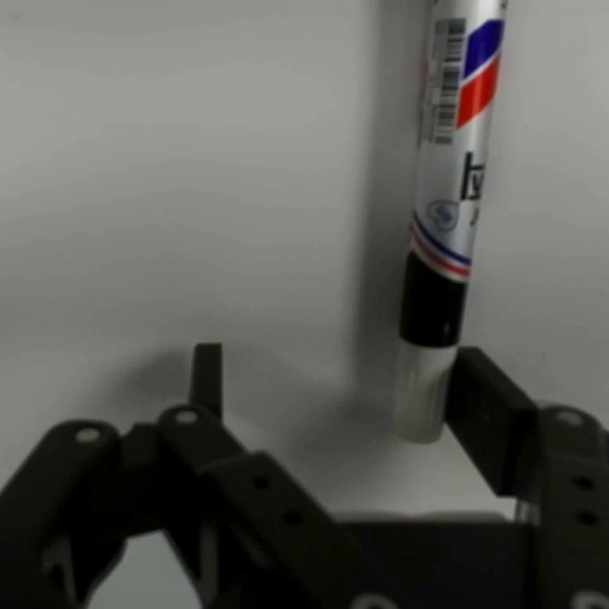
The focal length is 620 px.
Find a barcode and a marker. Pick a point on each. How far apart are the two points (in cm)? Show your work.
Barcode: pixel (447, 79), depth ≈ 13.2 cm
Marker: pixel (452, 182), depth ≈ 13.7 cm
Offset in the image plane ≈ 2.1 cm
Depth offset = 13.7 − 13.2 = 0.5 cm
Distance = √(offset in the image plane² + depth offset²) = √(2.1² + 0.5²) = 2.2 cm
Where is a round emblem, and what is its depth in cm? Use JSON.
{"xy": [443, 215], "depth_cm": 14.0}
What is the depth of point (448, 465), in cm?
18.0
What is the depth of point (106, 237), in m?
0.17
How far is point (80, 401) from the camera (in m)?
0.18
